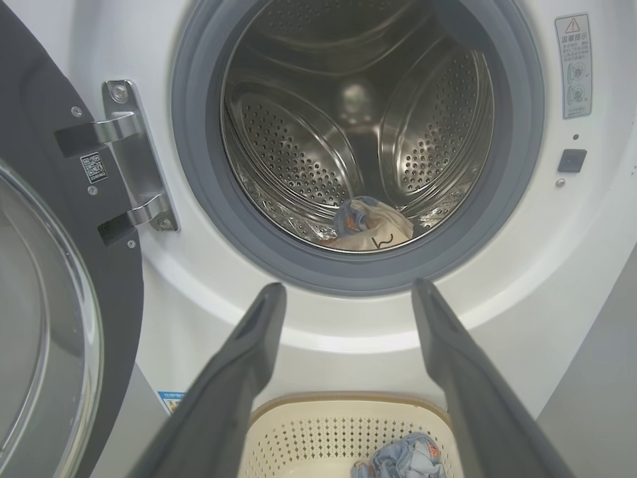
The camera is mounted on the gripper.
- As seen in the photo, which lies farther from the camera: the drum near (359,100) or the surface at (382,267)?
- The drum near (359,100).
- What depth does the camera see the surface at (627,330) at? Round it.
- Approx. 65 cm.
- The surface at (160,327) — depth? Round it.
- Approx. 41 cm.
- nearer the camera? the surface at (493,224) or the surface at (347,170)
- The surface at (493,224).
